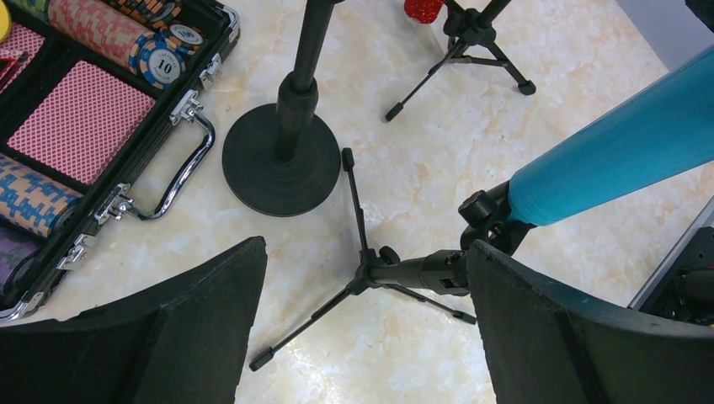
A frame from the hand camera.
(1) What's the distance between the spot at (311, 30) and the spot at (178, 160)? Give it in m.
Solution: Around 0.223 m, point to point.
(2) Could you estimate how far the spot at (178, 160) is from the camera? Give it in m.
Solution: The camera is 0.325 m from the spot at (178, 160).
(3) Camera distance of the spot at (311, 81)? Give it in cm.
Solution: Around 20.2 cm.
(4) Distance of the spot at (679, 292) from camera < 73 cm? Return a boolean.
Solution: true
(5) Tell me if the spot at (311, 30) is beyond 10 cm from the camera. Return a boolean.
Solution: true
